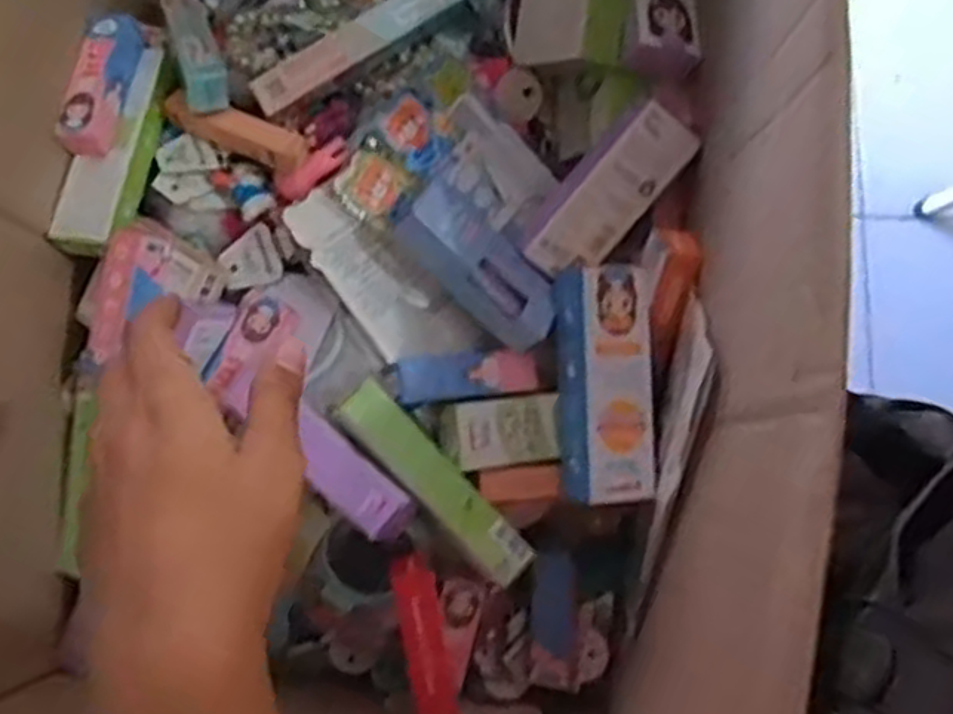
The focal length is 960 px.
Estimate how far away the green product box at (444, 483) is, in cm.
49.9
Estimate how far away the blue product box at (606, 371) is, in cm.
51.2
